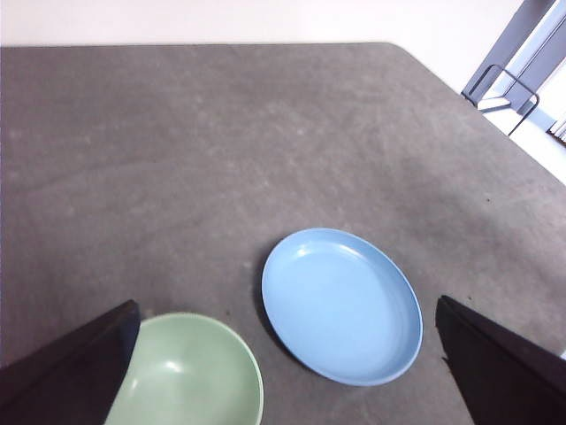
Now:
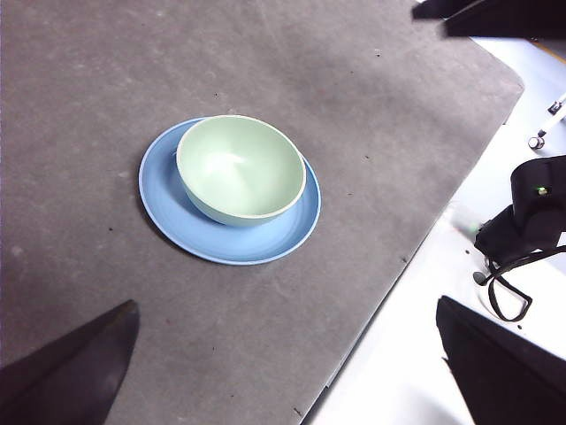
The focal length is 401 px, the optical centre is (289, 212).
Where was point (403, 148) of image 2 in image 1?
[507, 297]
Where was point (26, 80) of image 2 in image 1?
[189, 168]
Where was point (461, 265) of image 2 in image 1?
out of view
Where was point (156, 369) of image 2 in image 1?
out of view
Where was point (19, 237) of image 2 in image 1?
[154, 302]
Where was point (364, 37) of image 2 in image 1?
[476, 181]
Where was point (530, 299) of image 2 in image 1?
out of view
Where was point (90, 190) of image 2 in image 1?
[218, 273]
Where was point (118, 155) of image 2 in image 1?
[245, 246]
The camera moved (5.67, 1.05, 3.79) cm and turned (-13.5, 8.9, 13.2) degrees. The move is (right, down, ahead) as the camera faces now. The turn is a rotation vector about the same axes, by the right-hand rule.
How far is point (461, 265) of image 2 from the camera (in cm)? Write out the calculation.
Match in image 1: out of view, so can't triangulate
Estimated depth ≈ 51.2 cm
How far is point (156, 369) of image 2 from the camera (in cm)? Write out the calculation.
Match in image 1: out of view, so can't triangulate
Estimated depth ≈ 34.3 cm
